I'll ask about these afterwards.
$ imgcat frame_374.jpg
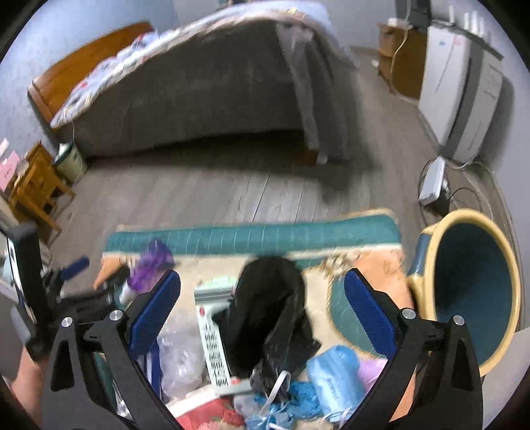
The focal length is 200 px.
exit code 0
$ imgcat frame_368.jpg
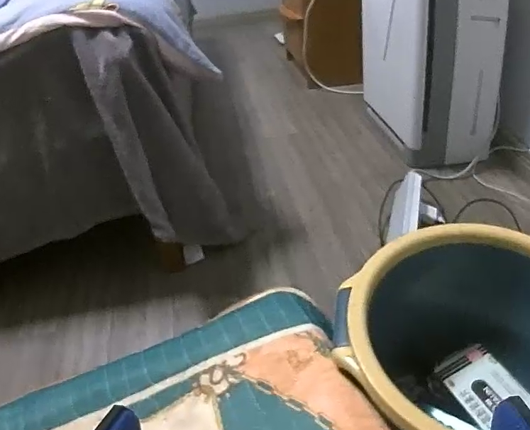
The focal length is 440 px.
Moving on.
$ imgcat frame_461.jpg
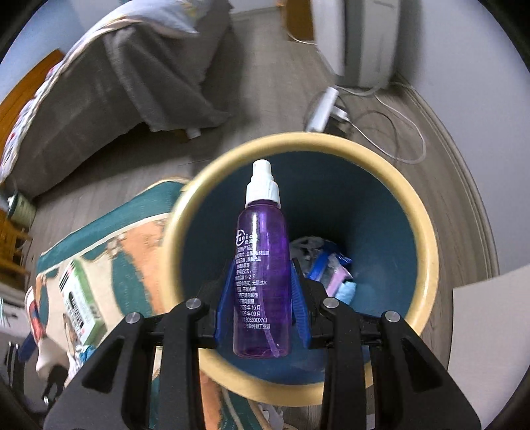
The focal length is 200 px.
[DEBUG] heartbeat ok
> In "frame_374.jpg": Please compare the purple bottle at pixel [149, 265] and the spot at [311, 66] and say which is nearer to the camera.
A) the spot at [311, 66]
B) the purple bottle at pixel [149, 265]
B) the purple bottle at pixel [149, 265]
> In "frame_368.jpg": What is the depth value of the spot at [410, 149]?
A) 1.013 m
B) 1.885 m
A) 1.013 m
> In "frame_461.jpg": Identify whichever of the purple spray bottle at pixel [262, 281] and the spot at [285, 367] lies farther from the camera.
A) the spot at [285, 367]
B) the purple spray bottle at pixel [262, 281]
A) the spot at [285, 367]
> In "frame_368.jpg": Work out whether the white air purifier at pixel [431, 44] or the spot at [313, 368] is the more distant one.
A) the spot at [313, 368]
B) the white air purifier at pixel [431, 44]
B) the white air purifier at pixel [431, 44]
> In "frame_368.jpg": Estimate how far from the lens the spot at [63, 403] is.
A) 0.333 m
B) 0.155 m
A) 0.333 m
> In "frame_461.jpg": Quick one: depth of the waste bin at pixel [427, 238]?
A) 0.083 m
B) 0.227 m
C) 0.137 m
C) 0.137 m
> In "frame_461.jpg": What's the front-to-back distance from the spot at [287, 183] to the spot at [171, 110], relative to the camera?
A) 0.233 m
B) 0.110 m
A) 0.233 m
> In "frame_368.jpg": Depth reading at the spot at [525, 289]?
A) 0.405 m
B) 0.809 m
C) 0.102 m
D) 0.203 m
A) 0.405 m
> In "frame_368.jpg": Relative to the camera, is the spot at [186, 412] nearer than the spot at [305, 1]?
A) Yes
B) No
A) Yes
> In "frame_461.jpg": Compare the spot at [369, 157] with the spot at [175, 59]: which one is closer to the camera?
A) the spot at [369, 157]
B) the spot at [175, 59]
A) the spot at [369, 157]
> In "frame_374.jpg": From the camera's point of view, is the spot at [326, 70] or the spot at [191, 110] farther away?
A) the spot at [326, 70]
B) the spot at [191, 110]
B) the spot at [191, 110]
